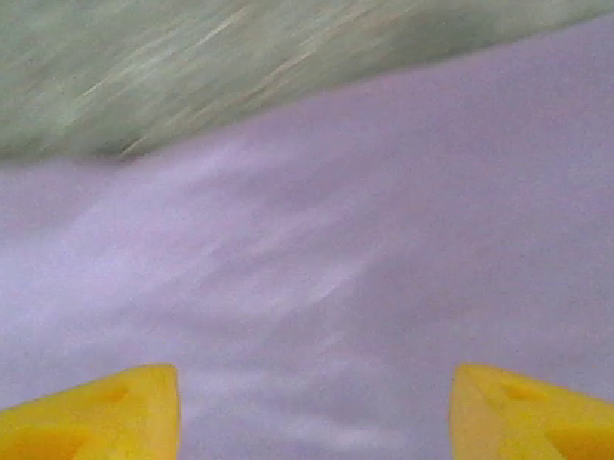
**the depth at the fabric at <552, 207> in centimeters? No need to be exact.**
Roughly 14 cm.

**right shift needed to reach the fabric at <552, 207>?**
Yes.

